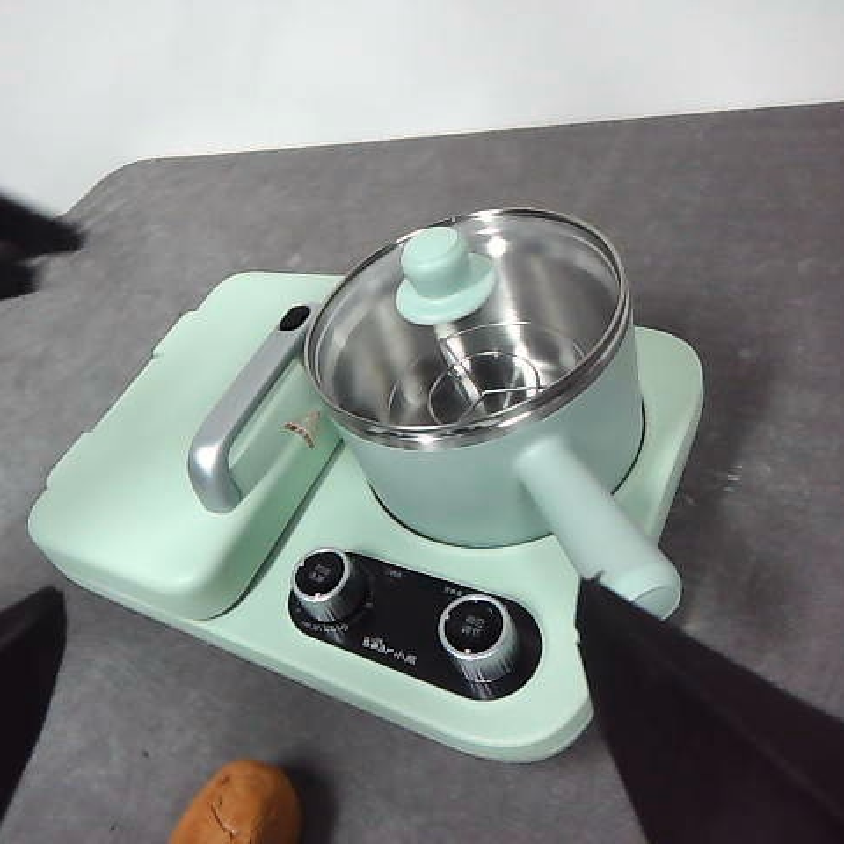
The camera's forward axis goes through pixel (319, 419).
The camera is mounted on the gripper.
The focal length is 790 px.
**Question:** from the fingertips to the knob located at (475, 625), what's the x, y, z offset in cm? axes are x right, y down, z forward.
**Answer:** 6.8, 6.2, 23.1

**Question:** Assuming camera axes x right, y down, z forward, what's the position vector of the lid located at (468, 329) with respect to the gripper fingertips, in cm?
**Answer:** 7.2, -7.4, 26.5

